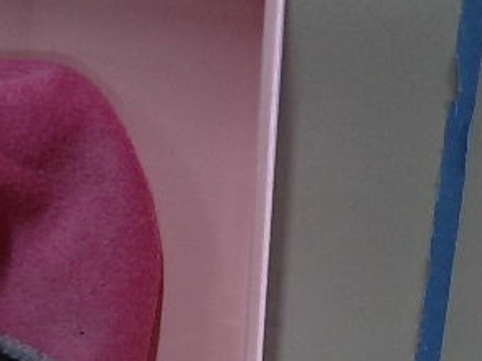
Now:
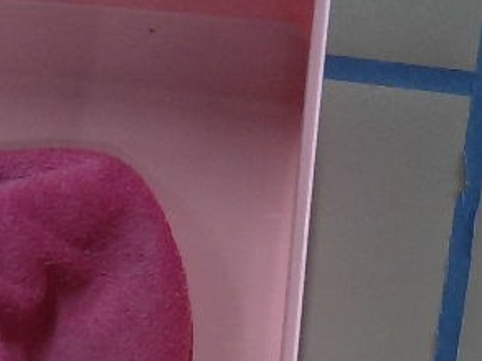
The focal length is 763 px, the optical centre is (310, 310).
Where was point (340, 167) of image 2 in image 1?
[319, 75]
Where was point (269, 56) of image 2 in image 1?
out of view
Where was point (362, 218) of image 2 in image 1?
[344, 132]
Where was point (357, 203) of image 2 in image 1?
[338, 115]
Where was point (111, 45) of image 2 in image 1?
out of view
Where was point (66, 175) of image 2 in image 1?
[13, 86]
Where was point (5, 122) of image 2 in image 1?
out of view
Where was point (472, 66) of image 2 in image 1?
out of view
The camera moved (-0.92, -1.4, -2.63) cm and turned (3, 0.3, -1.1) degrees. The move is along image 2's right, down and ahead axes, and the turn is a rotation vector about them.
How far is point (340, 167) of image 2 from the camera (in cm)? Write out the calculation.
Match in image 1: (319, 75)
Lens distortion: small
Without the rotation = (319, 75) rotated by (-3, -0.3, 1.1) degrees = (319, 118)
Parallax in y = 118 - 167 = -49 px
Pixels from centre = 118 - 310 = -192 px
Depth = (focal length · move down - pixels from centre · move ahead) / parallax = (763 · (-1.4) - (-192) · (-2.63)) / (-49) = (-1068.2 - 504.96) / (-49) = -1573.16 / (-49) = 32.1 cm
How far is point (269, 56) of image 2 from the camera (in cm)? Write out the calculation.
Match in image 1: out of view, so can't triangulate
Depth ≈ 32.2 cm
